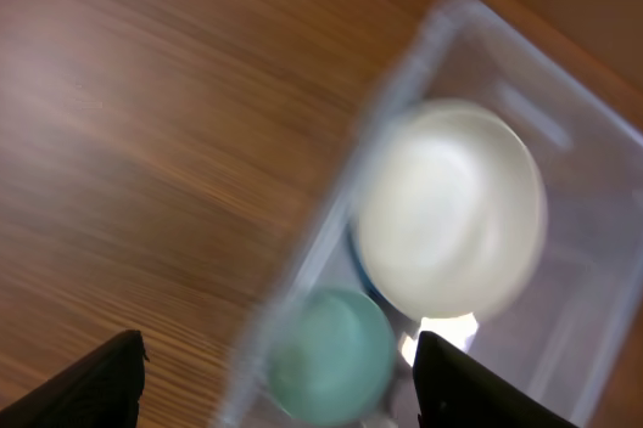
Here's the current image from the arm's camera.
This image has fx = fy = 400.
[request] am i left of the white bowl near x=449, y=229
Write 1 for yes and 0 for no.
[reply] 1
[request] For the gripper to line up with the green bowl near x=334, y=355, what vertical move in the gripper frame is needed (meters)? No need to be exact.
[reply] The gripper-frame vertical offset from the gripper line to the green bowl near x=334, y=355 comes out to 0.24 meters down.
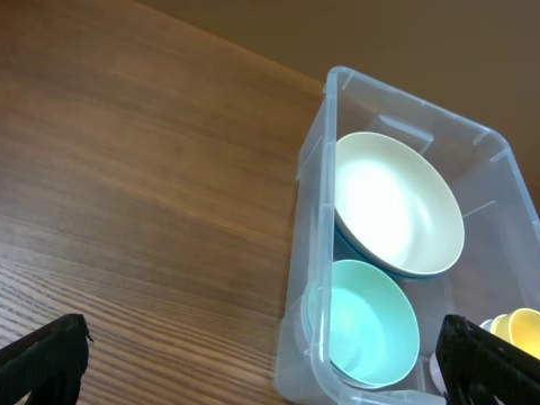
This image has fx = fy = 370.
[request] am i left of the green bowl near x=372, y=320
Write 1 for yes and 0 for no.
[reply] 1
